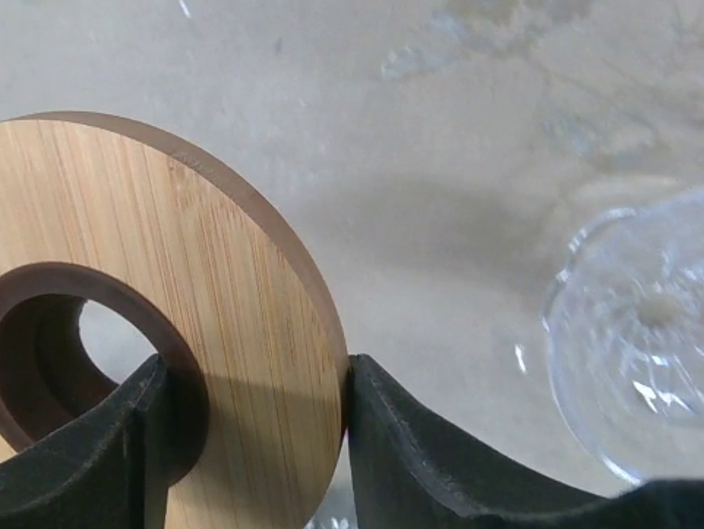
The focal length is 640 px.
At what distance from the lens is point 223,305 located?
124 mm

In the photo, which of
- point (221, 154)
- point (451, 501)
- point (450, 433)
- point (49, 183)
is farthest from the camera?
point (221, 154)

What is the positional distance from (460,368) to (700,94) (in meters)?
0.153

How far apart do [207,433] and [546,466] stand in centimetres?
22.4

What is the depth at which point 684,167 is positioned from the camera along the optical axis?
28.9cm

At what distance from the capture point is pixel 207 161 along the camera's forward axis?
0.409ft

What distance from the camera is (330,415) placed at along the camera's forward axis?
0.130m

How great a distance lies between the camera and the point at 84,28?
12.88 inches

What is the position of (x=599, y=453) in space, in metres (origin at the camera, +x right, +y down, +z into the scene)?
(0.114, 0.088, 0.307)

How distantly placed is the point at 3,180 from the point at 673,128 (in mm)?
266

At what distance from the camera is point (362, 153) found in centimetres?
31.0

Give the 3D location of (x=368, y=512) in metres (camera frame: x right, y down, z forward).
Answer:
(0.003, 0.048, 0.121)

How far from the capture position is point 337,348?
0.432 feet

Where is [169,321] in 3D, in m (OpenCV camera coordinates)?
(-0.038, 0.012, 0.126)

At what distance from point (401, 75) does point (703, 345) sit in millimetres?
178

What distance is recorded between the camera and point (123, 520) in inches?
3.43

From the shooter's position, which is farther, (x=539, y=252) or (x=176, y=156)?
(x=539, y=252)

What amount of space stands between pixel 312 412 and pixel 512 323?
0.642 ft

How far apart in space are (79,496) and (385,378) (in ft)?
0.226

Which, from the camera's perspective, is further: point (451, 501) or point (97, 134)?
point (97, 134)

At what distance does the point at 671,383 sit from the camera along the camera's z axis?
29.9 centimetres

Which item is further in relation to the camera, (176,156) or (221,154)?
(221,154)

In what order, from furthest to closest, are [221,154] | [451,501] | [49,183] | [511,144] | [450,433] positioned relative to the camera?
[221,154], [511,144], [49,183], [450,433], [451,501]
